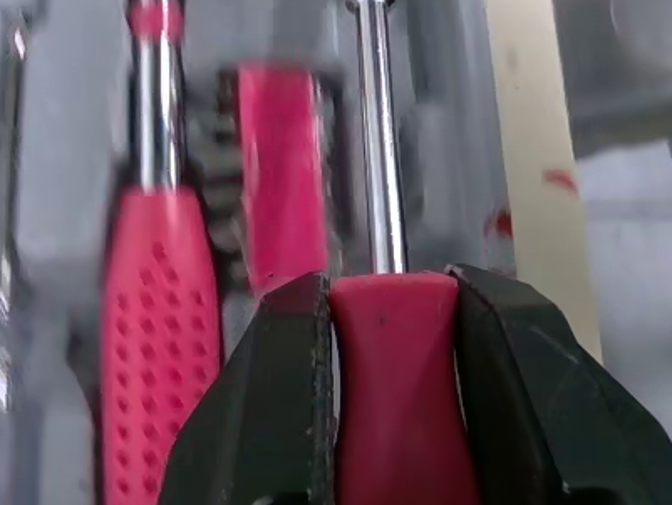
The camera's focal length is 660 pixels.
**The surface at (336, 259) farther than the surface at (263, 413) by? Give it in cm. No need to be exact.**
around 7 centimetres

**What's the camera depth reading for the surface at (289, 346)? Give it in cm. No need to be exact.**
around 7 centimetres

**In this picture, how far from the camera is the hammer near (148, 324)? Give it in cm. No need to be exact.**
around 12 centimetres

**If I'm looking through this camera, how far away is the screwdriver near (372, 108)? Give it in cm. No need to be exact.**
around 11 centimetres

**Compute the depth of the surface at (558, 500) in camera coordinates. Give it in cm. No need to be exact.**
around 6 centimetres

**Give me the range from the camera to the surface at (109, 103). Give it in cm. No need to be exact.**
around 13 centimetres

